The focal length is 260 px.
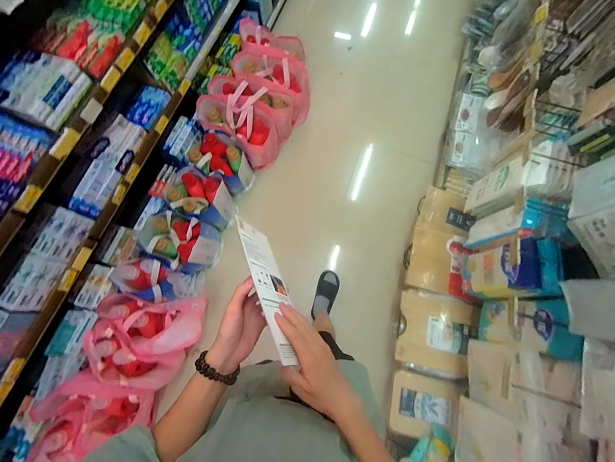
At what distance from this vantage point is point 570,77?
0.92 metres

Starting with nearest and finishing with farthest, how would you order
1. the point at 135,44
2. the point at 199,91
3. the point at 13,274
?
the point at 13,274, the point at 135,44, the point at 199,91

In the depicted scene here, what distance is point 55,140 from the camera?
932mm

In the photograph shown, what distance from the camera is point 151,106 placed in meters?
1.30

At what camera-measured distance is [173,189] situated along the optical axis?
4.701 feet

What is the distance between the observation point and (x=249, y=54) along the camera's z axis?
5.338ft

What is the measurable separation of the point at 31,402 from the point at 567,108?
2.52 m

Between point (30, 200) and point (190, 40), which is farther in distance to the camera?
point (190, 40)

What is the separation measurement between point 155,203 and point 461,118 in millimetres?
1809

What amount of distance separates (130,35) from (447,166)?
163.7 cm

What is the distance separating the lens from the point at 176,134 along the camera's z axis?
59.02 inches

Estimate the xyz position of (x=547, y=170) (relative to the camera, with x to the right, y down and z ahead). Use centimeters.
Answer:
(82.1, -20.5, 90.0)

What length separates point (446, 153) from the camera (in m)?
1.57

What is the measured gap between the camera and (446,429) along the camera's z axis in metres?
1.14

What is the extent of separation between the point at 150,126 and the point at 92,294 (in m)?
0.86

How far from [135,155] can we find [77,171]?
24.0 centimetres

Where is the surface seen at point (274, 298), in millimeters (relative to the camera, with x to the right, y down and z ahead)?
(-55, 112, 437)

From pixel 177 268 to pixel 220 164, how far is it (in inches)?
23.51

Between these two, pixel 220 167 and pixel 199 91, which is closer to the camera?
pixel 220 167

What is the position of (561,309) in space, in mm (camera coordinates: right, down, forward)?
(761, 233, 788)

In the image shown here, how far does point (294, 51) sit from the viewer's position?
1.61 meters

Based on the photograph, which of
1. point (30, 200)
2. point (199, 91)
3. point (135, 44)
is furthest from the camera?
point (199, 91)
